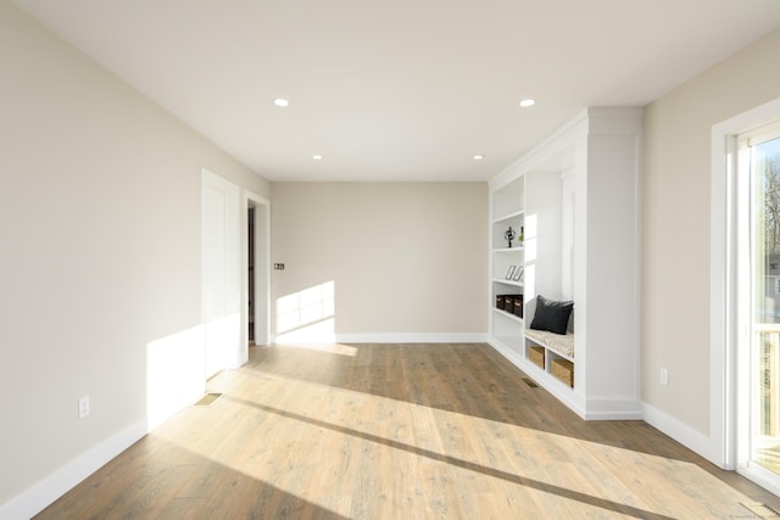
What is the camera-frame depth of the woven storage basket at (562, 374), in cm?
381.1
